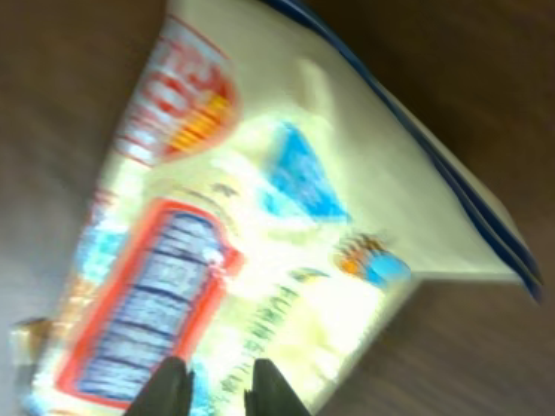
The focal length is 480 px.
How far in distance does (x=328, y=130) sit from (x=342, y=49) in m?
0.02

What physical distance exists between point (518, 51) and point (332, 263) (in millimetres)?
86

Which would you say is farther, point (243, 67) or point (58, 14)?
point (58, 14)

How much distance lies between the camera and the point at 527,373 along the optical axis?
16.6 centimetres

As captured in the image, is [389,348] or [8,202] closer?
[389,348]

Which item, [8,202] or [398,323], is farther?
[8,202]

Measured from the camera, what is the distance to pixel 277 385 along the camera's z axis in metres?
0.08

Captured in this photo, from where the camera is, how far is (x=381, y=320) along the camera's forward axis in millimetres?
180

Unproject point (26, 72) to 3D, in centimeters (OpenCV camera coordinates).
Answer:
(-12.4, -6.7, 22.4)

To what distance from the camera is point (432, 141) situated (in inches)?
5.20

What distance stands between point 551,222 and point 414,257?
0.06 metres

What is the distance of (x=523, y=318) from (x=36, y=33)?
9.19 inches

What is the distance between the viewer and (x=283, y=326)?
6.91 inches

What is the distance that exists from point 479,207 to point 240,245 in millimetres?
73

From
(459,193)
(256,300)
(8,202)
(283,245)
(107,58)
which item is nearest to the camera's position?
(459,193)

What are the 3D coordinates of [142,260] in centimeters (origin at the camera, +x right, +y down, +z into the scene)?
(-4.6, 1.8, 15.9)

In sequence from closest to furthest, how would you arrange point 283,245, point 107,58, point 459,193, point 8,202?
point 459,193, point 283,245, point 107,58, point 8,202

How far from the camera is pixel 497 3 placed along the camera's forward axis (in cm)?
15.4

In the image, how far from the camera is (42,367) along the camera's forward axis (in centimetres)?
16.8

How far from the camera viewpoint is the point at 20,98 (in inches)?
8.95

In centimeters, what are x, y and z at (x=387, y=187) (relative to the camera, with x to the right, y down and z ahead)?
(2.8, -0.5, 12.9)

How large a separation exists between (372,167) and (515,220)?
0.06 m

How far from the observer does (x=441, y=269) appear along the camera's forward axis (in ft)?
0.42
